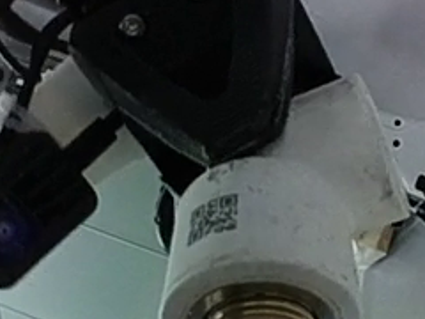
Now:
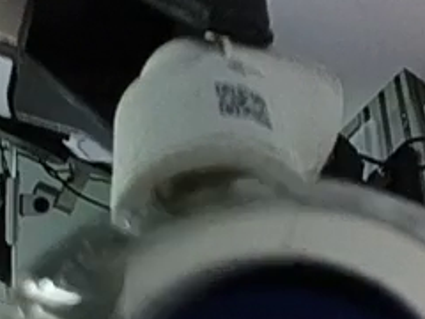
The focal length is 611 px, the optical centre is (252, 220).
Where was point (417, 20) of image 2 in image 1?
out of view
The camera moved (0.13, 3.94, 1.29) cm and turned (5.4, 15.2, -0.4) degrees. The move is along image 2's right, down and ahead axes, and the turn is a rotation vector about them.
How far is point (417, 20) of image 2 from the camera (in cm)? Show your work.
Match in image 1: out of view, so can't triangulate
Depth by eye ≈ 60.3 cm
